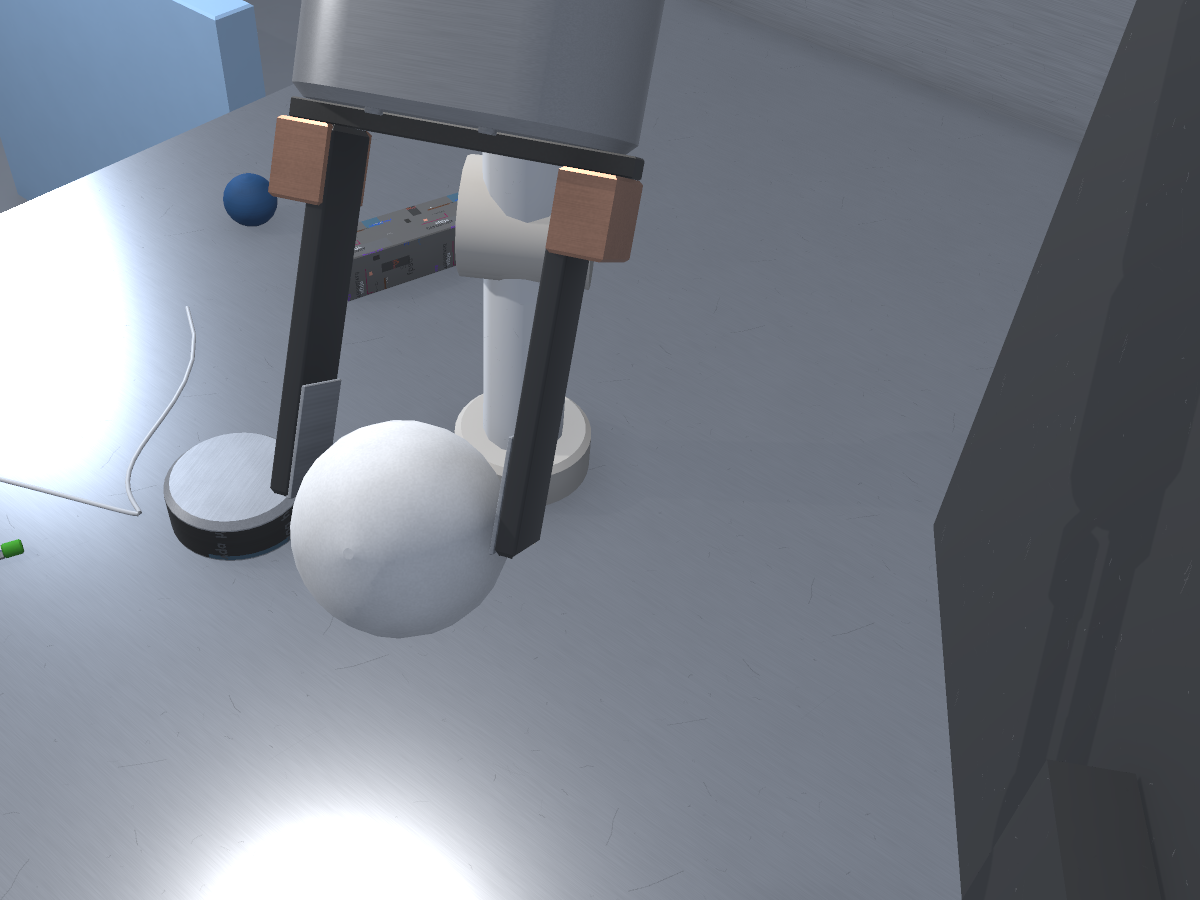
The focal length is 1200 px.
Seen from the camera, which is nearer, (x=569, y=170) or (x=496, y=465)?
(x=569, y=170)

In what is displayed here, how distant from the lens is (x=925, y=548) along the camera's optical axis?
30.66 inches

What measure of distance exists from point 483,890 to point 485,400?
30.1 centimetres

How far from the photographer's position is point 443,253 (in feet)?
3.120

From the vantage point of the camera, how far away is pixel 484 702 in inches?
26.40

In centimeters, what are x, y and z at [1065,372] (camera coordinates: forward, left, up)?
(46.0, -17.9, 3.0)

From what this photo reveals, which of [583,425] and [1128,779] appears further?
[583,425]

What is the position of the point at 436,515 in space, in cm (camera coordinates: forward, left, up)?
(33.9, 4.6, -1.9)

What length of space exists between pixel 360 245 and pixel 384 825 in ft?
1.529

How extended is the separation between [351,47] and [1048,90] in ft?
3.385

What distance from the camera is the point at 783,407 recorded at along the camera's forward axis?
0.870 metres

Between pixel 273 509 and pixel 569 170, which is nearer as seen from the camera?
pixel 569 170

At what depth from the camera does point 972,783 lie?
19.67 inches

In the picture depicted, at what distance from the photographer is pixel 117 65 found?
80.52 inches

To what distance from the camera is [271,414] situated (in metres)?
0.827

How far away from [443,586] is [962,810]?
0.283m

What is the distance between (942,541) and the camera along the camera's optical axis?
61.7cm
